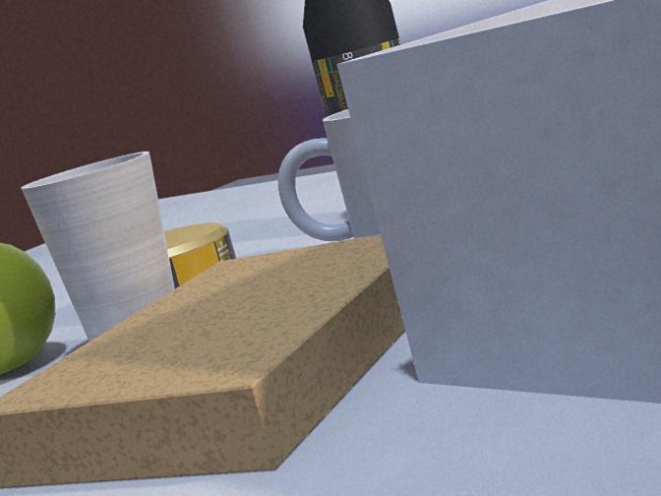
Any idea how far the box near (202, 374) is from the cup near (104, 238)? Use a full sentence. A straight line from the box near (202, 374) to the cup near (104, 238) would be 6.6 in long.
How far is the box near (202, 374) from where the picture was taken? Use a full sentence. As far as I can tell, the box near (202, 374) is 14.7 in from the camera.
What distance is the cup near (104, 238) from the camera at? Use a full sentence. The camera depth at the cup near (104, 238) is 20.5 in.
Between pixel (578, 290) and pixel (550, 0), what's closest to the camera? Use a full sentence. In the depth comparison of pixel (578, 290) and pixel (550, 0), the closer one is pixel (578, 290).
